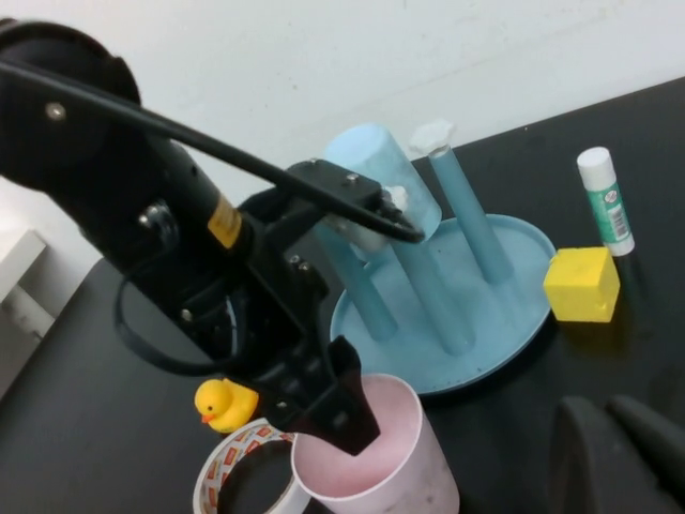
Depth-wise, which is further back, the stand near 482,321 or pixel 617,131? pixel 617,131
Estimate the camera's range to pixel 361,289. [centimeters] approximately 42.3cm
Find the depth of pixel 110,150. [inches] approximately 8.3in
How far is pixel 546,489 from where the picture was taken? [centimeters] approximately 32.4cm
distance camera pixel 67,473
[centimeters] approximately 51.3cm
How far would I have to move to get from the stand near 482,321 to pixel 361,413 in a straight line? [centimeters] approximately 14.9cm
